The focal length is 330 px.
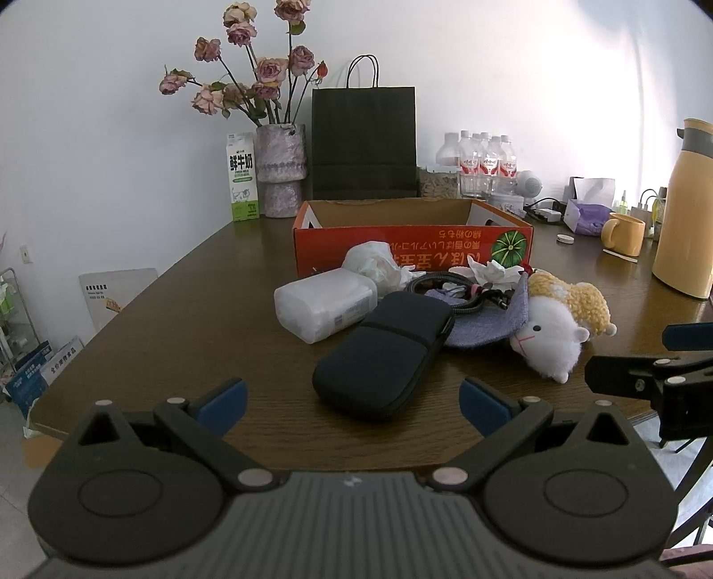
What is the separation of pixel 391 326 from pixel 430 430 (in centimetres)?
9.4

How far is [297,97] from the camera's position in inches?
30.41

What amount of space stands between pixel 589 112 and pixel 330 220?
951 millimetres

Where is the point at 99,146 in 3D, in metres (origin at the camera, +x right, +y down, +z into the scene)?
(-0.870, -0.516, 0.799)

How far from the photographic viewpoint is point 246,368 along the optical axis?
28.1cm

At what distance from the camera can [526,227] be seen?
16.27 inches

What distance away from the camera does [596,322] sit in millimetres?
265

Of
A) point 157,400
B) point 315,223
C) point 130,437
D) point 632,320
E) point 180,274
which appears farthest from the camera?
point 315,223

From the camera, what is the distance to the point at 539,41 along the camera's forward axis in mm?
672

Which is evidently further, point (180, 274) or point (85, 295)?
point (85, 295)

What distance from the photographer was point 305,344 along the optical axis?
31.2 centimetres

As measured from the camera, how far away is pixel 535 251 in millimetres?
550

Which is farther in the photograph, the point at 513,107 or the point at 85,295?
the point at 85,295

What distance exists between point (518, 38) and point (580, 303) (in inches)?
36.56

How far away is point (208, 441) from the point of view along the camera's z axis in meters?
0.07

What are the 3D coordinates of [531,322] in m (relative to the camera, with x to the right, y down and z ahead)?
(0.152, 0.021, 0.255)

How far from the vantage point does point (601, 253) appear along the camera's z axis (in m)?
0.56

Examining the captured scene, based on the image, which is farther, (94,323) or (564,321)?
(94,323)

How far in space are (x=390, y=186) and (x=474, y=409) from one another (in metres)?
0.74

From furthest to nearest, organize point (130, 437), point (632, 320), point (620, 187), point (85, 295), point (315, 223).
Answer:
1. point (85, 295)
2. point (620, 187)
3. point (315, 223)
4. point (632, 320)
5. point (130, 437)

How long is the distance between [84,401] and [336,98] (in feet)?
2.57

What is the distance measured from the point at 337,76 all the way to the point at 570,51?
0.77 meters

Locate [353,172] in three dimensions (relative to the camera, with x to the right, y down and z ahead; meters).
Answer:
(-0.002, -0.306, 0.776)
